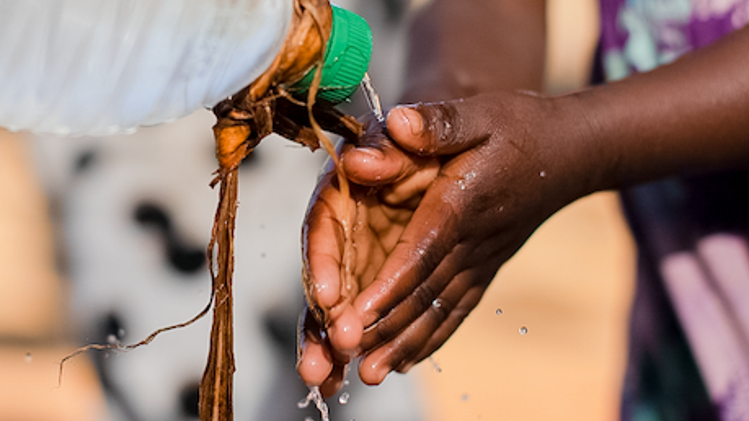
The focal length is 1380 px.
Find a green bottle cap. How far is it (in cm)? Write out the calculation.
Position in the image: (341, 57)
Endpoints: (325, 98), (358, 17)
Size in pixels = √((358 - 325)² + (98 - 17)²) = 87 px
Physical size ≈ 2.9 cm
Depth = focal length × physical size / size in pixels = 1380 × 2.9 / 87 = 46.0 cm
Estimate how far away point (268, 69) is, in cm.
44.3
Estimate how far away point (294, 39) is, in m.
0.440
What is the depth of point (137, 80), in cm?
45.9
